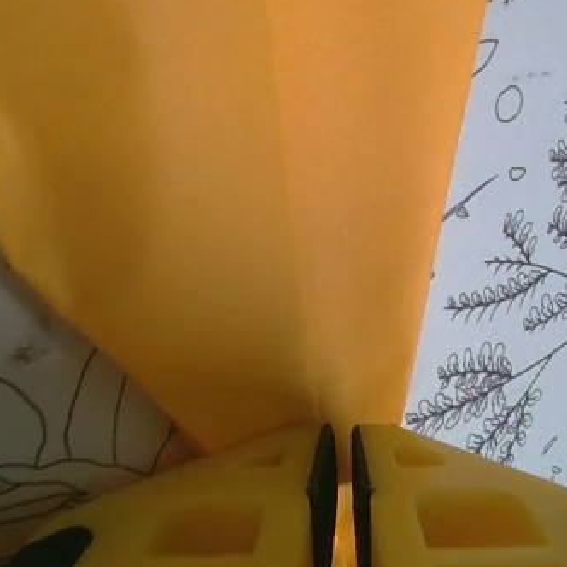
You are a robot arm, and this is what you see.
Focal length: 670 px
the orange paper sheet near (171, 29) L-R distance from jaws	0.7 inches left
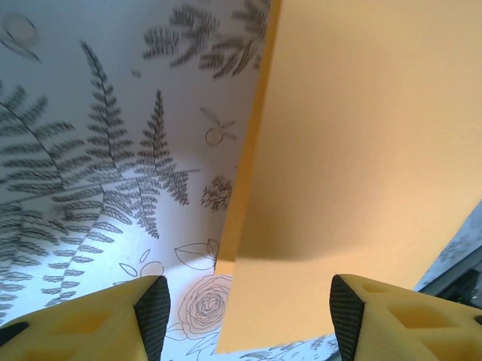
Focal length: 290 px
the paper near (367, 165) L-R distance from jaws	1.5 inches right
